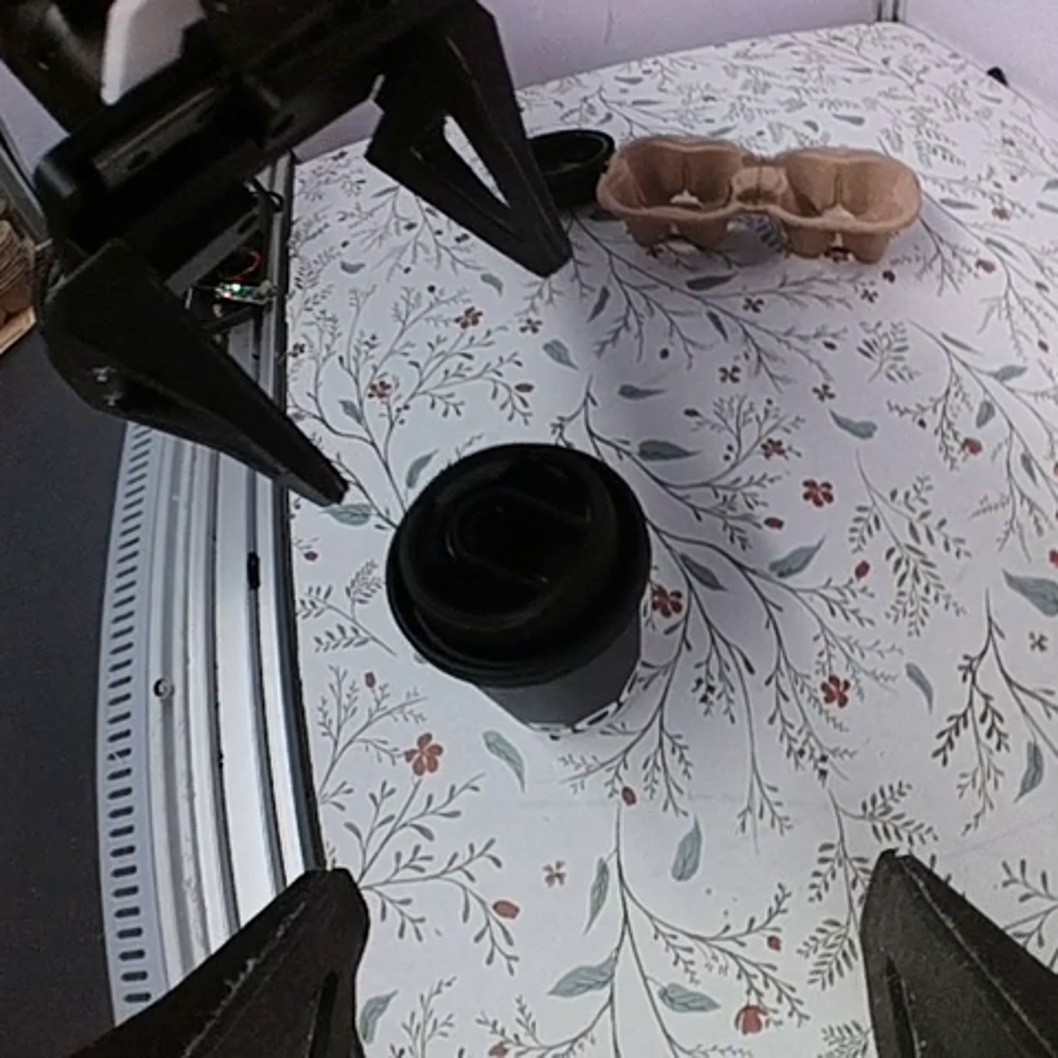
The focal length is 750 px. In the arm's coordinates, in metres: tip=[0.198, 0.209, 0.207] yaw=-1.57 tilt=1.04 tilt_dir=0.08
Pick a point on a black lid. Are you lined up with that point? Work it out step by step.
Black lid: at (519, 556)
Where the gripper would land if it went straight down: (683, 945)
Gap right in the image ≈ -0.038 m
Gap up in the image ≈ 0.114 m
Image right, in the arm's axes = (cos(yaw), sin(yaw)) = (cos(-1.57), sin(-1.57)) = (0.001, -1.000)
Image up, in the arm's axes = (-sin(yaw), cos(yaw)) = (1.000, 0.001)
Move = gap right * image right + gap up * image up = -0.038 * (0.001, -1.000) + 0.114 * (1.000, 0.001) = (0.114, 0.038) m
Goal = tip + move = (0.198, 0.209) + (0.114, 0.038) = (0.312, 0.247) m
Length of the move = sqrt(0.114^2 + 0.038^2) = 0.120 m
Lined up (within 0.02 m)? 0.120 >= 0.02, so no
